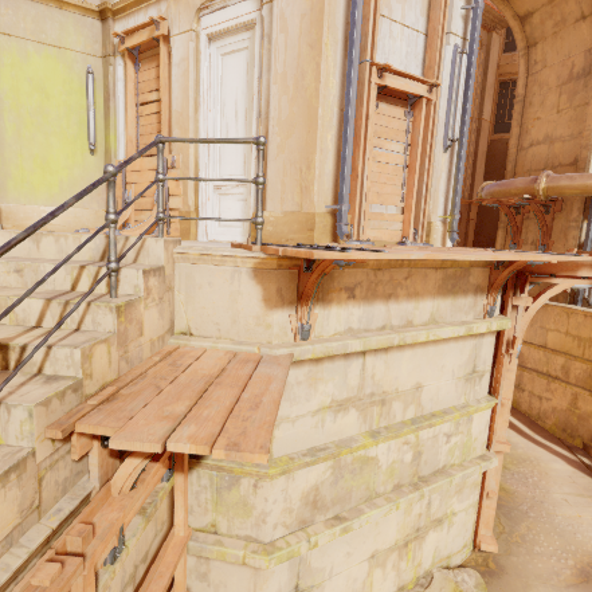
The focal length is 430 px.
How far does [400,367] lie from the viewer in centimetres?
542

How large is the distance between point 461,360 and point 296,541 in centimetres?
332

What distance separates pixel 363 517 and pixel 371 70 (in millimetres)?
6437

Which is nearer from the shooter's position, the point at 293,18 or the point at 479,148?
the point at 293,18

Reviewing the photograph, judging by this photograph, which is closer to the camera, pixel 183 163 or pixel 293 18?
pixel 293 18

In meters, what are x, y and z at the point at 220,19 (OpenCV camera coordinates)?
(-1.32, -4.82, 7.62)

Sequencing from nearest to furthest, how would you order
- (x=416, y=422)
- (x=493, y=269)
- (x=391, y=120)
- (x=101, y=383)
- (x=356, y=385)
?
(x=101, y=383)
(x=356, y=385)
(x=416, y=422)
(x=493, y=269)
(x=391, y=120)

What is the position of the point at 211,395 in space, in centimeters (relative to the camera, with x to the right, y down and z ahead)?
(-60, 70, 299)

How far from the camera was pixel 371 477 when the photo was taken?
17.4ft

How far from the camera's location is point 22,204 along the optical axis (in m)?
8.79

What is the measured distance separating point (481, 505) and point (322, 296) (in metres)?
5.03

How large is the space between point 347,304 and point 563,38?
11307 mm

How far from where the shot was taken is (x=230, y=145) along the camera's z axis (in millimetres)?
7940

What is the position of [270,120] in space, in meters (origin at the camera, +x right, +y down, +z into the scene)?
(-0.42, -2.81, 6.98)

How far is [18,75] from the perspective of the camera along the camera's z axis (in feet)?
27.9

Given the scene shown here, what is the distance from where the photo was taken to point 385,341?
16.2 ft

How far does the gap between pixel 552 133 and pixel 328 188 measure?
27.8ft

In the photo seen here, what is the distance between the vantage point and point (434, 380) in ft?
19.3

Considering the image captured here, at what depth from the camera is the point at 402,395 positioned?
5.52 meters

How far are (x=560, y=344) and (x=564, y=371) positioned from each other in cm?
66

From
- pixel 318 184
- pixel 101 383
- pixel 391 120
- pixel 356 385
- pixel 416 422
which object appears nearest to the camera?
pixel 101 383

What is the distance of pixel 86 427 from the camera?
243 centimetres
